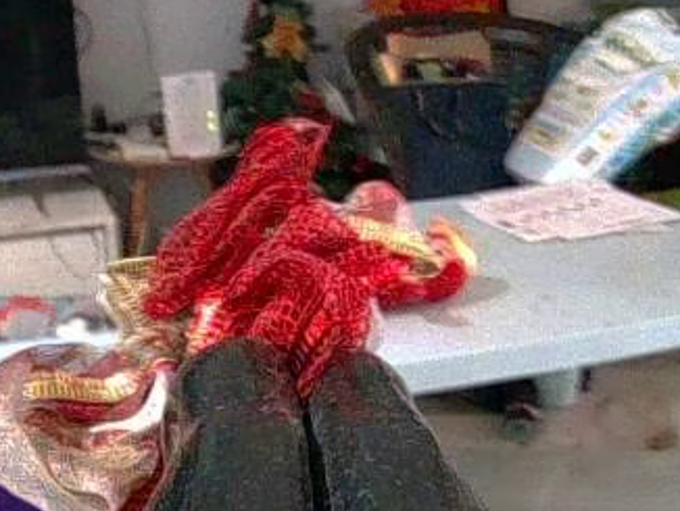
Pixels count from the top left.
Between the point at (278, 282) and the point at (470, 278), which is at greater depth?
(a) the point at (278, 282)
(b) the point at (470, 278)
b
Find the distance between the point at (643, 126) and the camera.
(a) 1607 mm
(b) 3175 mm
a
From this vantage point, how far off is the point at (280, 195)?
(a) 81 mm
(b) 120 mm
b
